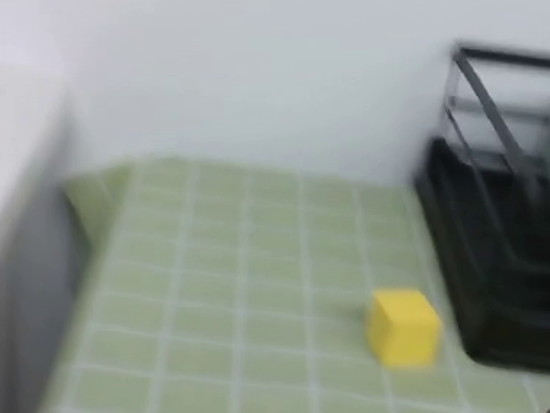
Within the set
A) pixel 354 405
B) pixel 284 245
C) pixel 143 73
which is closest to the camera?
pixel 354 405

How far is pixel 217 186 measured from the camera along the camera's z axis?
0.817 meters

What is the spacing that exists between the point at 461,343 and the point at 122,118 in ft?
1.318

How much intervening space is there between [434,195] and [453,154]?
0.059m

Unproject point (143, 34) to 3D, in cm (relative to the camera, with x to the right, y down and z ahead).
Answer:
(-11.9, -15.6, 80.2)

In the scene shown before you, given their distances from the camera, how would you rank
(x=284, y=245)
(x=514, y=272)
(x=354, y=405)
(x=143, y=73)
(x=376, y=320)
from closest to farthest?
(x=354, y=405), (x=376, y=320), (x=514, y=272), (x=284, y=245), (x=143, y=73)

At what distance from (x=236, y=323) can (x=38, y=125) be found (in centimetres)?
28.0

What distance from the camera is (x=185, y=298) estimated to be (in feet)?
2.116

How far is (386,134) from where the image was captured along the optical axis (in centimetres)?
84.8

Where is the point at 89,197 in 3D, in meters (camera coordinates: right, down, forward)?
(-0.188, -0.010, 0.889)

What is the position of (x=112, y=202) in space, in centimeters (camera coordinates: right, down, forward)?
(-16.0, -0.4, 86.8)

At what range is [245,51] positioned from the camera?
80.7 centimetres

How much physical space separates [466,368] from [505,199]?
238 mm

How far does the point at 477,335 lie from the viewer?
612 mm

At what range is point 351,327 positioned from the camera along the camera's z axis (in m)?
0.635

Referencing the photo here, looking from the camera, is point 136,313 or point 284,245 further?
point 284,245

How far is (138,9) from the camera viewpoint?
0.789 m

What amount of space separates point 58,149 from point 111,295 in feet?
0.914

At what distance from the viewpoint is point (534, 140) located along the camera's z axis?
0.847 meters

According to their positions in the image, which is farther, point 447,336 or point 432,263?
point 432,263

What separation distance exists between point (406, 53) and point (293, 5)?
0.111 meters

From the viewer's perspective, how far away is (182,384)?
55.5cm
